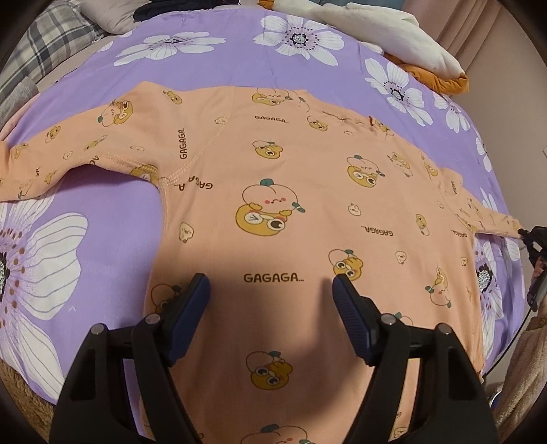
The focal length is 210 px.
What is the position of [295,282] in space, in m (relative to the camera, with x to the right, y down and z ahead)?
(0.013, 0.035, 0.121)

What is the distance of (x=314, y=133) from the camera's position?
193mm

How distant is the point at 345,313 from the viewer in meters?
0.09

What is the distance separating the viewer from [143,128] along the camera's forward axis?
147 millimetres

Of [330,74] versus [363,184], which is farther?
[330,74]

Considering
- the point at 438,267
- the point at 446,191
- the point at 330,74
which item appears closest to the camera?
the point at 438,267

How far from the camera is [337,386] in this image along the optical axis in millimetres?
93

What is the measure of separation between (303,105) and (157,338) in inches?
10.08

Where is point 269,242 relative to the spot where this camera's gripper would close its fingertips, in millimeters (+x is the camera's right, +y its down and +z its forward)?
(-3, -23, -1)

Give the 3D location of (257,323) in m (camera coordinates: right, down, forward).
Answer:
(-0.009, 0.054, 0.104)

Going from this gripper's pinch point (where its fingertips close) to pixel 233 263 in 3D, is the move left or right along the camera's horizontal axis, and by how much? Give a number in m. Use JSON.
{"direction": "left", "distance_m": 0.023}

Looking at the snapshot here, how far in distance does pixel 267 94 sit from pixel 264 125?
7.1 cm

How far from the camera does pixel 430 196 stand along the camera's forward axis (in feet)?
0.69

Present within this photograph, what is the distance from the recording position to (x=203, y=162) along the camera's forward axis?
0.14 meters

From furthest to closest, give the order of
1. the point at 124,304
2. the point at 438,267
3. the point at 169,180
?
the point at 438,267 → the point at 169,180 → the point at 124,304

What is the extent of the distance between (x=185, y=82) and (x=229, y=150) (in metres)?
0.15

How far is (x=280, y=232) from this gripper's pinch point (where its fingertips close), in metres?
0.03

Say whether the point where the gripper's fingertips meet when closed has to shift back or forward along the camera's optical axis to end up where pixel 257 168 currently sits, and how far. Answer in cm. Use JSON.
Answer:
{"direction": "forward", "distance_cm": 2.5}

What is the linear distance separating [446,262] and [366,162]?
0.14m

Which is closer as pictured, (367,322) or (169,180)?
(367,322)

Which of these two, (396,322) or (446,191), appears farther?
(446,191)

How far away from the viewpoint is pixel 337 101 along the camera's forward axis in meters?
0.26

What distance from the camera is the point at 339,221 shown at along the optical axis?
15.2 centimetres

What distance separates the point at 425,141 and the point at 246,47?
412mm

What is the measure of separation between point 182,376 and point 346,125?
0.28 meters

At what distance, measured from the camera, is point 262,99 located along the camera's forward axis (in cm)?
21.1

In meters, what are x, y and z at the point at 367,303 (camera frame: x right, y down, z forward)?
(0.041, 0.036, 0.082)
